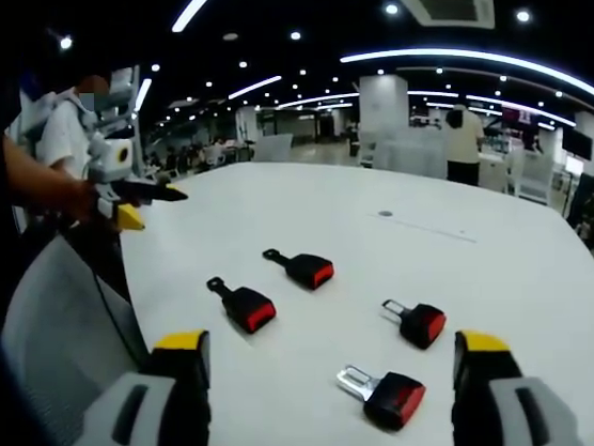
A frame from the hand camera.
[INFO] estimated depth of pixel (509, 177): 1.77 metres.
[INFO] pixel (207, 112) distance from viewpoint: 5.74 metres.
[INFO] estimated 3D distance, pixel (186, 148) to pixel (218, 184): 5.58 metres.
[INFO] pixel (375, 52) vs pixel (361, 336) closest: Pixel (361, 336).
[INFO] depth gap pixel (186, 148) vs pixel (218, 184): 4.46 metres.
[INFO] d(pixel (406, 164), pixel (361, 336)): 1.39 metres.
